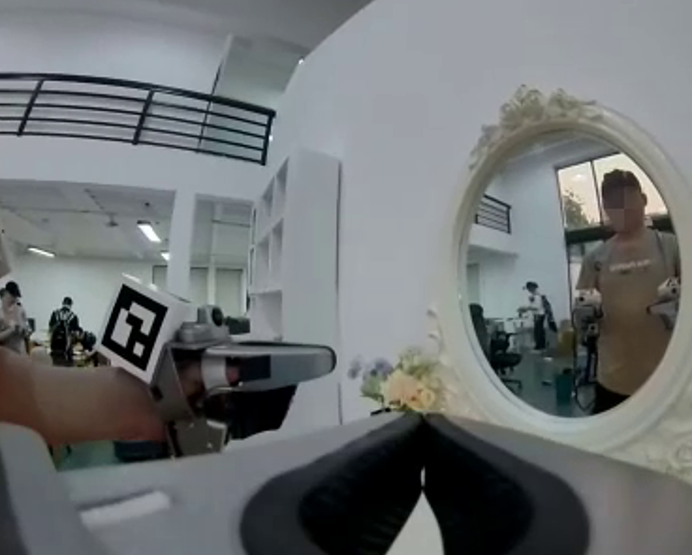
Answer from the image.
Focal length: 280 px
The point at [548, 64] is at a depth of 16.9 in.
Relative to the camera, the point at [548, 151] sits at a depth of 18.3 in.
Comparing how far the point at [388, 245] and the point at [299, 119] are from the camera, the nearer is the point at [388, 245].
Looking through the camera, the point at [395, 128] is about 38.5 in away.
